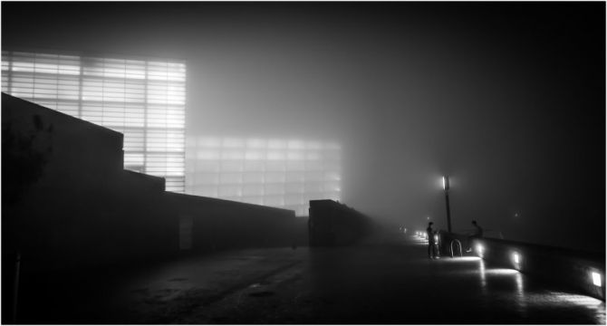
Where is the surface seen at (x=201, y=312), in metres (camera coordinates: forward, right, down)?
(6.87, -1.86, 2.74)

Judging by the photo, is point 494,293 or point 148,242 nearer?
point 494,293

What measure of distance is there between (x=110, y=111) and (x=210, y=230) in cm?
2373

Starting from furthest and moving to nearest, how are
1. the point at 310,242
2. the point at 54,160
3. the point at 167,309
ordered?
the point at 310,242 → the point at 54,160 → the point at 167,309

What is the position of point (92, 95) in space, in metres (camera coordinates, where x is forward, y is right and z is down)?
(41.03, -23.01, -7.37)

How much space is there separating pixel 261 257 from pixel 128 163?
29.4 meters

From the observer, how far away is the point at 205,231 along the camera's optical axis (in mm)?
25562

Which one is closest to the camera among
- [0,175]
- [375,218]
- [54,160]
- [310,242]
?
[0,175]

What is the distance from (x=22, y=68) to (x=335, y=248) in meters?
39.5

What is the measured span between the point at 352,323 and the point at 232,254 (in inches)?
574

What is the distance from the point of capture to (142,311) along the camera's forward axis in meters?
7.15

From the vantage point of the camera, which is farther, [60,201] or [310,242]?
[310,242]

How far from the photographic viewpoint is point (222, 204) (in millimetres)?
27156

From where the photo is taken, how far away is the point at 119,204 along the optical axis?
56.2 feet

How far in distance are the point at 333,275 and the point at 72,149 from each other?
1092 centimetres

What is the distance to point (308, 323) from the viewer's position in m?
6.07

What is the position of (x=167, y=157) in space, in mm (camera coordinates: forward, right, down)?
(42656, -15488, -669)

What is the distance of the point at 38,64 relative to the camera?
133 feet

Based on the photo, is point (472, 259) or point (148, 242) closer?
point (472, 259)

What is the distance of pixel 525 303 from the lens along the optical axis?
23.0ft

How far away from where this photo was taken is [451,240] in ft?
58.2

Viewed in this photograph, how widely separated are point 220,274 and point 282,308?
541cm

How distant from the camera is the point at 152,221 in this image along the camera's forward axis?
1989cm
